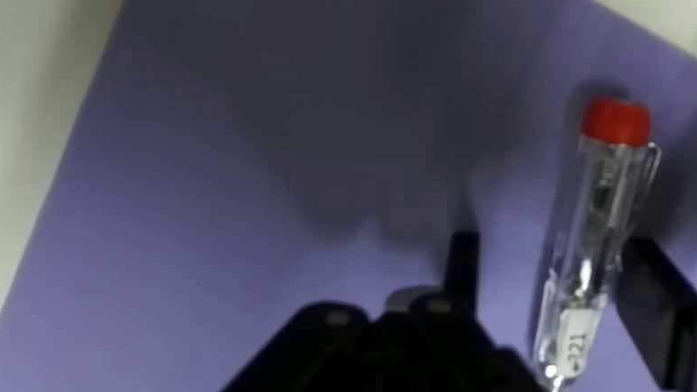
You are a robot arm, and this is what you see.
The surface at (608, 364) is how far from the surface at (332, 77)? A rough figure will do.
4 inches.

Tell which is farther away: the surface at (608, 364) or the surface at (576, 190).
The surface at (608, 364).

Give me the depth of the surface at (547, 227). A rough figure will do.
7 inches.

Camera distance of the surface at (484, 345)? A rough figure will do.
4 inches.

